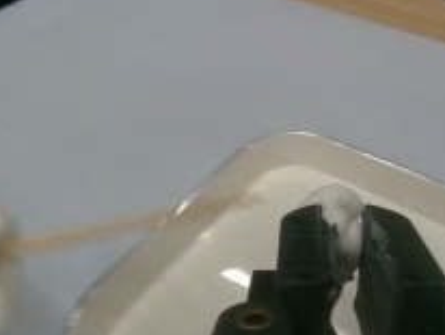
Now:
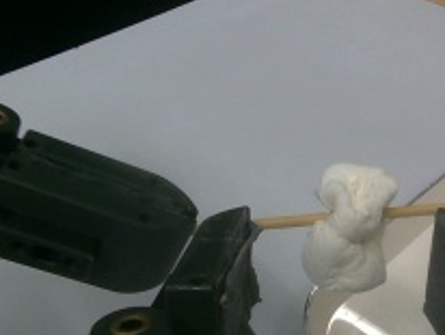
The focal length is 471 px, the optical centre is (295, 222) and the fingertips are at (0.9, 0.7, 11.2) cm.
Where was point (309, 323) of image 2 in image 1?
[72, 333]
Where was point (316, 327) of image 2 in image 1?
out of view
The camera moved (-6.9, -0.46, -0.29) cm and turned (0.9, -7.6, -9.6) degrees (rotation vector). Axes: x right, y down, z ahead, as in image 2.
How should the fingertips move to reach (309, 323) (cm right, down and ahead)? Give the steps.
In image 1: (72, 333)
Lens distortion: small
Without the rotation = (72, 333) rotated by (-0.9, 7.6, 9.6) degrees = (129, 303)
Parallax in x = 129 - 309 = -180 px
Pixels from centre = 129 - 295 = -166 px
Depth = (focal length · move right - pixels from centre · move ahead) / parallax = (471 · (-6.9) - (-166) · (-0.29)) / (-180) = (-3249.9 - 48.14) / (-180) = -3298.04 / (-180) = 18.3 cm
Right of the camera = (x - centre x) · depth / focal length = (309 - 295) · 18.3 / 471 = 0.5 cm
Down from the camera = (y - centre y) · depth / focal length = (323 - 222) · 18.3 / 471 = 3.9 cm
Offset = (right, down, depth) - fingertips = (0.5, 3.9, 18.3) - (0.9, 0.7, 11.2) = (-0.4, 3.2, 7.1) cm
Between the fingers? no
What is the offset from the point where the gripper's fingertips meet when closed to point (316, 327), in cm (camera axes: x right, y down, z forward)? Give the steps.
In image 1: out of view, so can't triangulate
Depth by eye ≈ 18.7 cm
Right of the camera = (x - centre x) · depth / focal length = (316 - 295) · 18.7 / 471 = 0.8 cm
Down from the camera = (y - centre y) · depth / focal length = (327 - 222) · 18.7 / 471 = 4.2 cm
Offset = (right, down, depth) - fingertips = (0.8, 4.2, 18.7) - (0.9, 0.7, 11.2) = (-0.1, 3.5, 7.5) cm
Between the fingers? no
